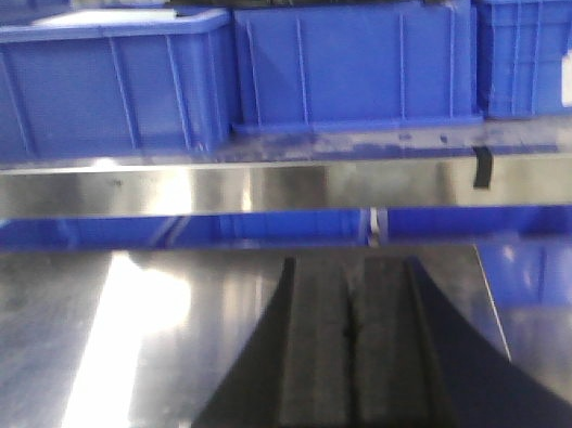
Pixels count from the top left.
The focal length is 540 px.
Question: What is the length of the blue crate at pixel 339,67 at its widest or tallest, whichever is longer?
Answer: 32.9cm

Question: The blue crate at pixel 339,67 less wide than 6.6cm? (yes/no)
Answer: no

